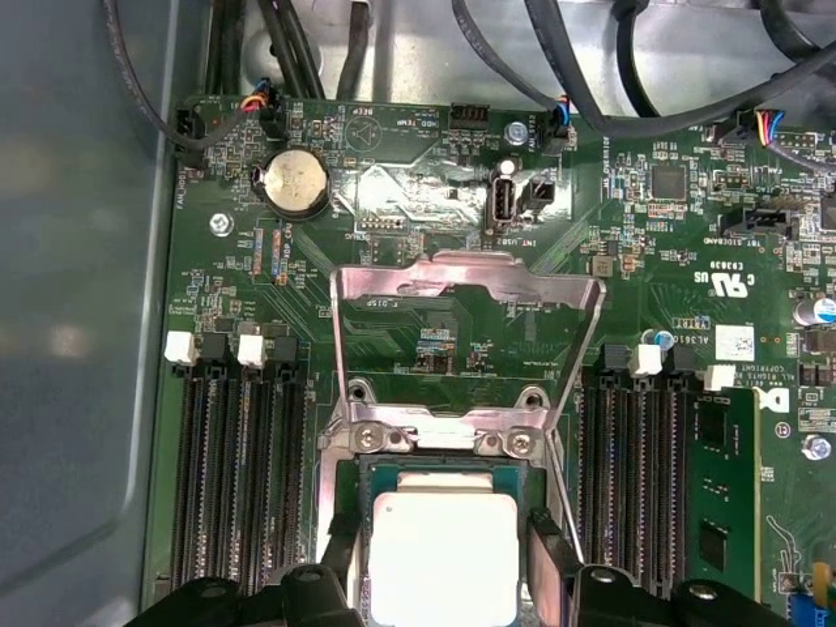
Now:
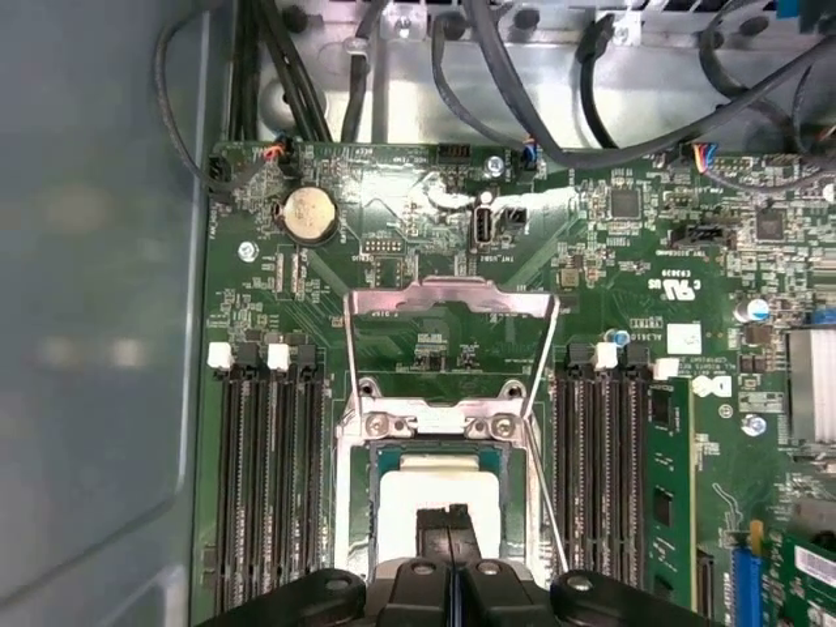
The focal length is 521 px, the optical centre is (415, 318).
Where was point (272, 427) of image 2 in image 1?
[243, 436]
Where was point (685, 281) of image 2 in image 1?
[736, 275]
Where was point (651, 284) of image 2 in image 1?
[697, 277]
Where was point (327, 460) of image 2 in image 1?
[308, 477]
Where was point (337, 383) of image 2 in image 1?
[323, 385]
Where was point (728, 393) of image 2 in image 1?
[785, 409]
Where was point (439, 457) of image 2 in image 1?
[445, 476]
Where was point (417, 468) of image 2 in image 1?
[418, 488]
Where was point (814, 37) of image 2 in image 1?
out of view
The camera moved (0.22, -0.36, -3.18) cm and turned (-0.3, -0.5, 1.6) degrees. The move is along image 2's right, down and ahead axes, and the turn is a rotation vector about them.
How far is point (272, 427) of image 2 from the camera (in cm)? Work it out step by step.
Match in image 1: (243, 436)
Lens distortion: small
With the camera's turn undone = (243, 436) rotated by (0.3, 0.5, -1.6) degrees = (252, 437)
Disparity in x = 252 - 272 = -20 px
Pixels from centre = 252 - 415 = -163 px
Depth = (focal length * move right - pixels from centre * move ahead) / disparity = (521 * 0.22 - (-163) * (-3.18)) / (-20) = (114.62 - 518.34) / (-20) = -403.72 / (-20) = 20.2 cm
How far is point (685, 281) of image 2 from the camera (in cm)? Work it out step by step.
Match in image 1: (736, 275)
Lens distortion: small
With the camera's turn undone = (736, 275) rotated by (0.3, 0.5, -1.6) degrees = (741, 263)
Disparity in x = 741 - 685 = 56 px
Pixels from centre = 741 - 415 = 326 px
Depth = (focal length * move right - pixels from centre * move ahead) / disparity = (521 * 0.22 - 326 * (-3.18)) / 56 = (114.62 - (-1036.68)) / 56 = 1151.3 / 56 = 20.6 cm
